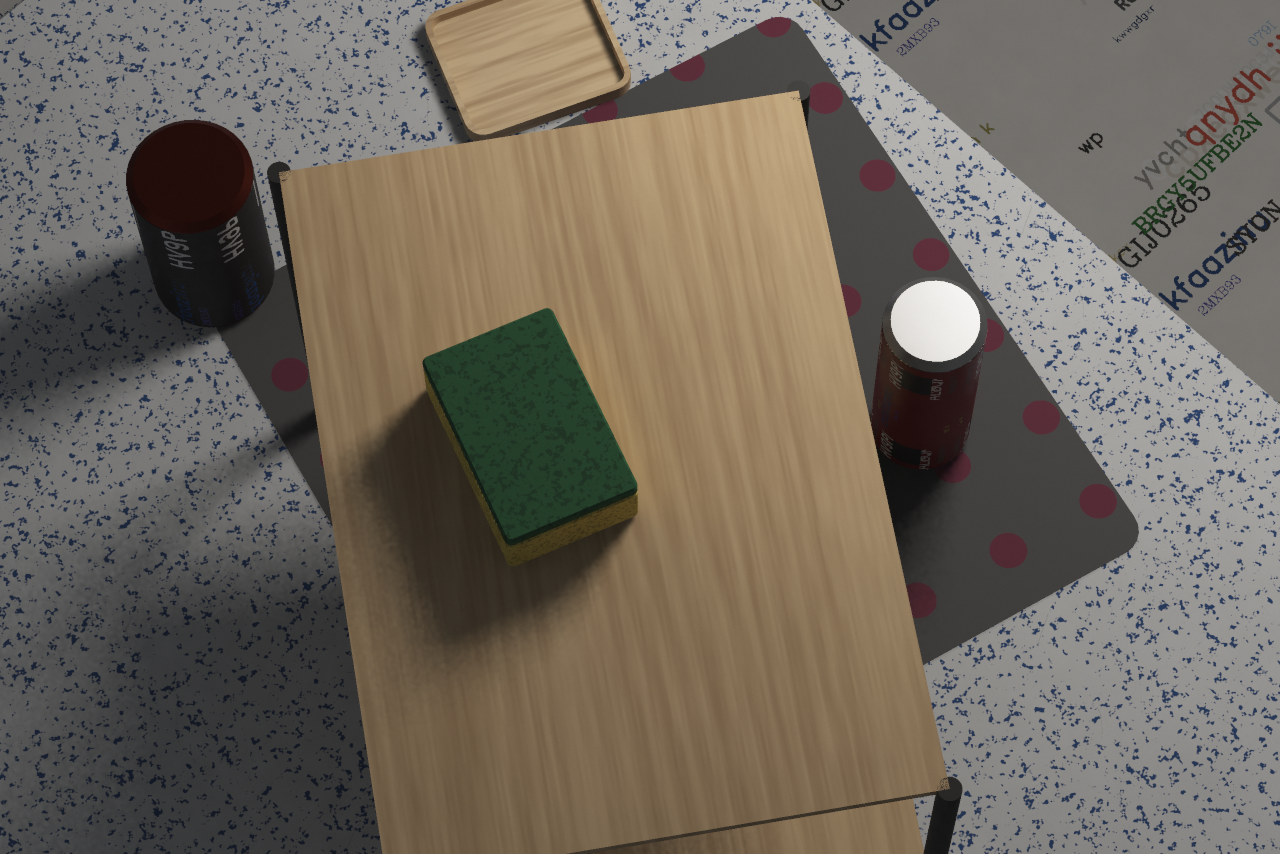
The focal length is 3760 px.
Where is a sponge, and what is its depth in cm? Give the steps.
Pixel: (530, 437)
Endpoints: (483, 333), (579, 538)
Apparent span = √((579 − 483)² + (538 − 333)²) = 226 px
Physical span ≈ 10.3 cm
Depth = focal length × physical span / apparent span = 3760 × 10.3 / 226 = 171.4 cm
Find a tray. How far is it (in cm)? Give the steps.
Pixel: (525, 61)
Endpoints: (445, 82), (610, 25)
Apparent span = √((610 − 445)² + (82 − 25)²) = 175 px
Physical span ≈ 10.0 cm
Depth = focal length × physical span / apparent span = 3760 × 10.0 / 175 = 214.9 cm
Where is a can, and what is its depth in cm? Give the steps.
Pixel: (927, 372)
Endpoints: (877, 367), (978, 380)
Apparent span = √((978 − 877)² + (380 − 367)²) = 102 px
Physical span ≈ 5.2 cm
Depth = focal length × physical span / apparent span = 3760 × 5.2 / 102 = 191.7 cm
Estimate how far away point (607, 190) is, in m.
1.757
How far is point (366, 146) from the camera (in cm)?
208.2
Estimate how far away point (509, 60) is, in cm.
209.9
